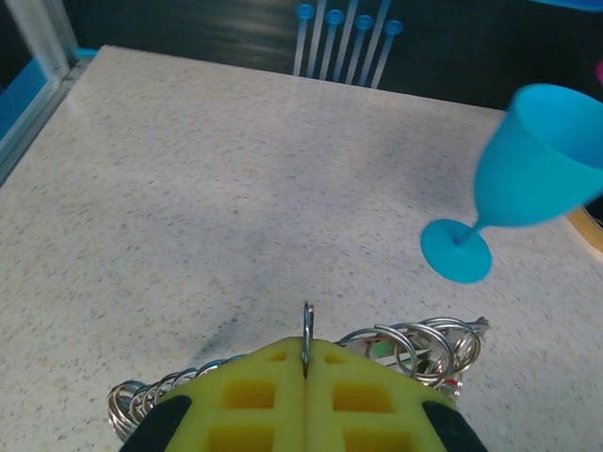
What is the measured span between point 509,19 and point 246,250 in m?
0.415

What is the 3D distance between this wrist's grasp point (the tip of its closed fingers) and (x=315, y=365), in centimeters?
1.8

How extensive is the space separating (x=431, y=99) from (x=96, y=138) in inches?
17.20

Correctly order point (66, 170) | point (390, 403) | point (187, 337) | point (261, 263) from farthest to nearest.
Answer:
point (66, 170) → point (261, 263) → point (187, 337) → point (390, 403)

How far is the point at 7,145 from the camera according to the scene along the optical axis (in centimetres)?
38.4

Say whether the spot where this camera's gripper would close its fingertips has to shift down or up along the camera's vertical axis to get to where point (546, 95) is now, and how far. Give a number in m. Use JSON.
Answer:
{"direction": "up", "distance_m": 0.128}

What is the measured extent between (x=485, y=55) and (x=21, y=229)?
1.825 feet

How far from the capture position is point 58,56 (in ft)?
1.551

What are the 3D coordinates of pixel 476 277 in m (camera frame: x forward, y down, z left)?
(0.357, 0.051, -0.171)

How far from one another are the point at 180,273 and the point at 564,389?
0.342m

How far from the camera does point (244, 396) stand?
0.240ft

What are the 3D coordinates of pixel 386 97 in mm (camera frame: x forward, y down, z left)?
(510, -179, -119)

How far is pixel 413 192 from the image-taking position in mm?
412

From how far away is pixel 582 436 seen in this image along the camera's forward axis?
0.940 feet

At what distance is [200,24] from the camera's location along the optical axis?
1.524ft

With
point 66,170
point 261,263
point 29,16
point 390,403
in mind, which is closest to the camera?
point 390,403

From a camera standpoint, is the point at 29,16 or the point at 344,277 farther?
the point at 29,16

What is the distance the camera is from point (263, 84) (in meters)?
0.489

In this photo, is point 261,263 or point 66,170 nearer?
point 261,263

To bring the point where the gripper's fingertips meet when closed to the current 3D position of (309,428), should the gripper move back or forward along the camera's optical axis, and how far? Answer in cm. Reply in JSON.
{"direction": "back", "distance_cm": 3.6}

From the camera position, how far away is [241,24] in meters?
0.461

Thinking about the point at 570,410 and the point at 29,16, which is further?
the point at 29,16

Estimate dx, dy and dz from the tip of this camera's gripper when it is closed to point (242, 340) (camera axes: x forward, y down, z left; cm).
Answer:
(20.1, 5.8, 4.8)

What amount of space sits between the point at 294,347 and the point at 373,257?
0.280 meters

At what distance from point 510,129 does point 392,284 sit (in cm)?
16.4

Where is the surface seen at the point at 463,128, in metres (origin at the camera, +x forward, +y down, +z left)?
(0.493, -0.131, -0.218)

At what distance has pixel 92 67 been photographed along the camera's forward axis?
18.21 inches
